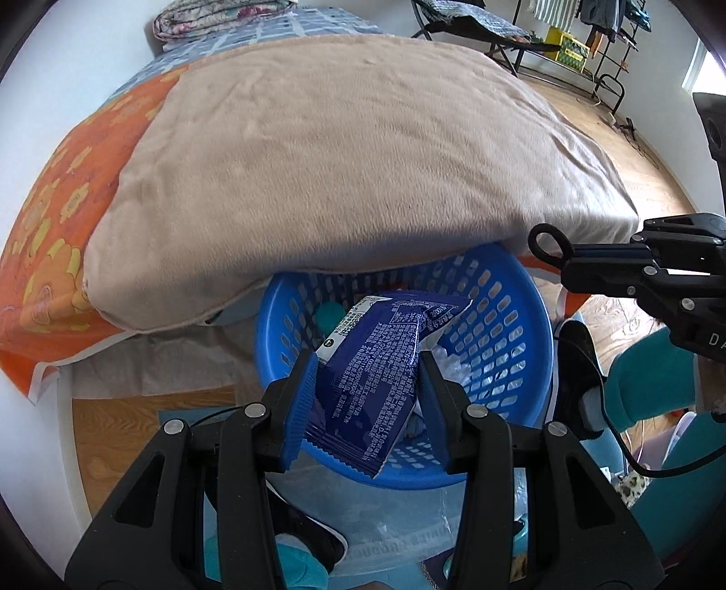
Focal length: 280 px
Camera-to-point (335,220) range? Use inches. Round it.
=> approx. 7 inches
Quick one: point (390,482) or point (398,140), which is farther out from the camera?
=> point (398,140)
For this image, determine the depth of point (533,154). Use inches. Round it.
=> approx. 10 inches
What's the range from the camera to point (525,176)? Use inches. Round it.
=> approx. 9 inches
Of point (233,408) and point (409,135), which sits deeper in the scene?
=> point (233,408)
